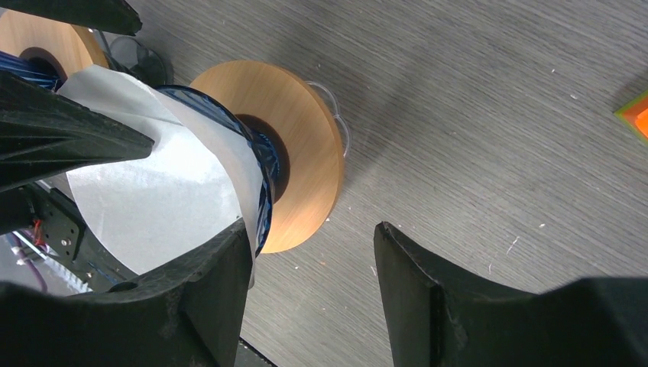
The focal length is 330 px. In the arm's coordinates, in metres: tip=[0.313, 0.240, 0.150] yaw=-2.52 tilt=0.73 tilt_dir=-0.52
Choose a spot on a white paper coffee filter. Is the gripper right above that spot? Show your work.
White paper coffee filter: pixel (158, 202)
Spot straight below the gripper: (373, 174)
Offset right in the image ≈ -0.078 m
Offset up in the image ≈ 0.008 m (measured in the arm's xy plane; from this camera angle, the point appears below the landing spot)
Image right, in the arm's axes = (cos(yaw), sin(yaw)) = (cos(-2.52), sin(-2.52)) = (-0.813, -0.582)
Image up, in the arm's axes = (-sin(yaw), cos(yaw)) = (0.582, -0.813)
Move = offset right × image right + offset up × image up = -0.078 × (-0.813, -0.582) + 0.008 × (0.582, -0.813) = (0.068, 0.039) m
Target = tip + move = (0.313, 0.240) + (0.068, 0.039) = (0.381, 0.279) m
Length of the move = √(0.068² + 0.039²) = 0.078 m
Lined up (within 0.02 m)? 0.078 ≥ 0.02, so no
